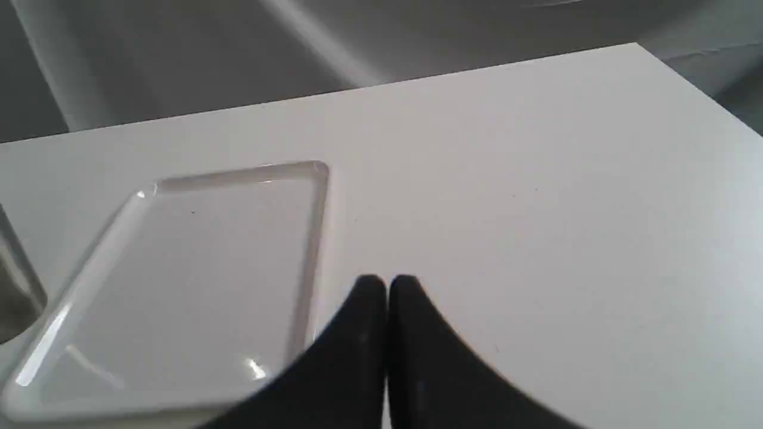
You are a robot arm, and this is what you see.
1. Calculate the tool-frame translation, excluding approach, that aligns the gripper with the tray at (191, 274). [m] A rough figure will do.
To center the tray at (191, 274) on the tool axis, the gripper moves 0.15 metres to the left and 0.13 metres down.
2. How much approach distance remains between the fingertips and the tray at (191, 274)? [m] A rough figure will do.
0.26 metres or so.
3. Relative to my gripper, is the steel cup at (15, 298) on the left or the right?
That's left.
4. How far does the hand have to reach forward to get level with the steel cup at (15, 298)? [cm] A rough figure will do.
I'd say 22 centimetres.
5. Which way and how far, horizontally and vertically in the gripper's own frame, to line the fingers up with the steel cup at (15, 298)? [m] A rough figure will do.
You'd move 0.26 metres to the left and 0.13 metres down.
